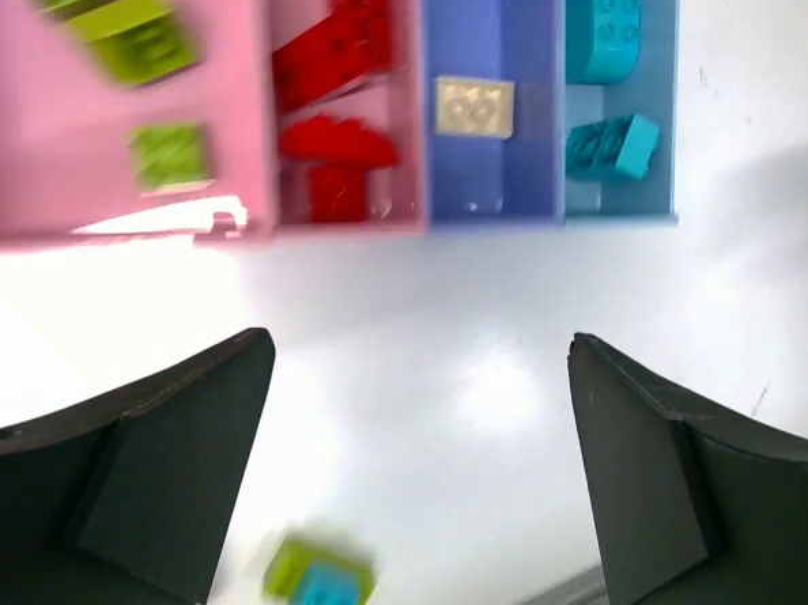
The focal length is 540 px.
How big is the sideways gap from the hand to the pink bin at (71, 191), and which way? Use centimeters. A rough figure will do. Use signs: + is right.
-19
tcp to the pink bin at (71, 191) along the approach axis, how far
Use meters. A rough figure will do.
0.13
